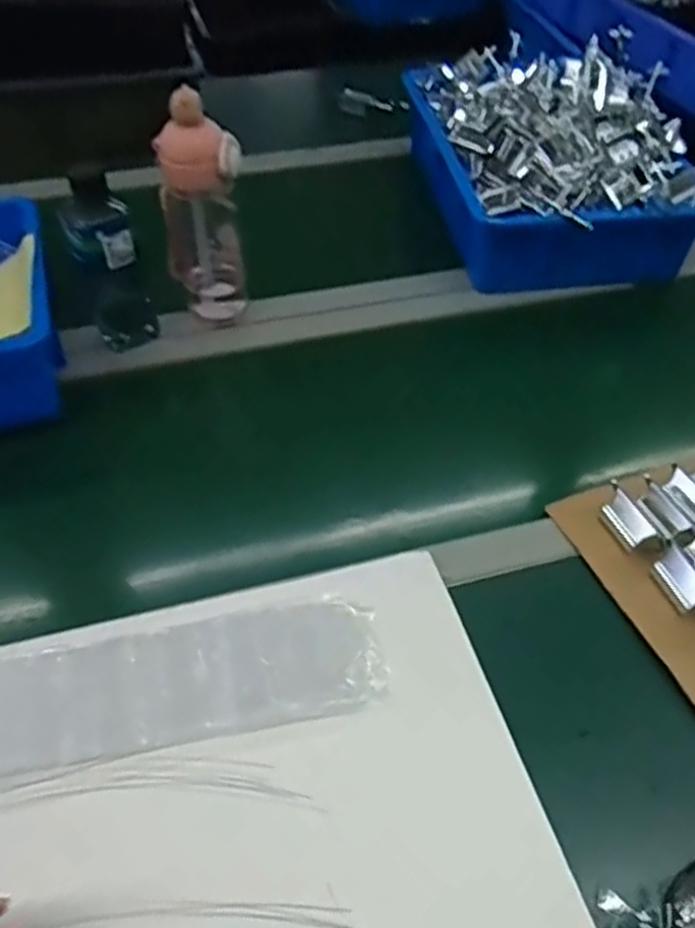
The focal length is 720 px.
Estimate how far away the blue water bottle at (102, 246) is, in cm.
68.0
